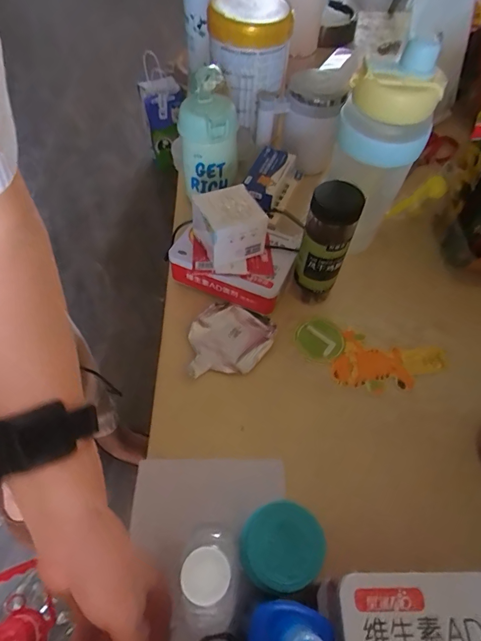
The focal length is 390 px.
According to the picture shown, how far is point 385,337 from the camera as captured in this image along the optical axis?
487 mm

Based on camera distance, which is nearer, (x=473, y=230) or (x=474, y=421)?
(x=474, y=421)

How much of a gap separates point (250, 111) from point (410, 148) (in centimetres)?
28.2

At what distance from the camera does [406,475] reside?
16.42 inches

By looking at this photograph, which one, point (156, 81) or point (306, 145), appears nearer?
point (306, 145)

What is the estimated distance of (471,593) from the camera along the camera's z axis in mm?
238

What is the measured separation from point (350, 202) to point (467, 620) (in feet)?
1.13

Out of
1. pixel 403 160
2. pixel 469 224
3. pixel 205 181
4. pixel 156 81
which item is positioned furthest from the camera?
pixel 156 81

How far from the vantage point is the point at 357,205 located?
1.298 ft

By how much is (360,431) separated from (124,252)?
965 millimetres

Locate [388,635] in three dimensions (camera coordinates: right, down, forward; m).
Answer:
(0.086, 0.183, 0.228)

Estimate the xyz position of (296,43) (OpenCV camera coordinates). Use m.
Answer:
(0.101, -0.499, 0.704)

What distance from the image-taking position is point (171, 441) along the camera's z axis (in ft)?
1.36

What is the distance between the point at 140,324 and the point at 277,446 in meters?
0.69

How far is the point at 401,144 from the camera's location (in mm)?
403

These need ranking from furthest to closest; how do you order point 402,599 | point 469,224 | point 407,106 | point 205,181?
point 205,181 → point 469,224 → point 407,106 → point 402,599

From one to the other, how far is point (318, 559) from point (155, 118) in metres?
1.22

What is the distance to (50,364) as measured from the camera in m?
0.25

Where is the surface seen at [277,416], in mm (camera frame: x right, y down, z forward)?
(40, 104, 425)

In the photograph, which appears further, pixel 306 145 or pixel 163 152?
pixel 163 152

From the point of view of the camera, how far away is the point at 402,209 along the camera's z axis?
1.881ft

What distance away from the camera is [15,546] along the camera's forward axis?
78.8 cm

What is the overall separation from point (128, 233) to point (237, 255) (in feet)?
2.84
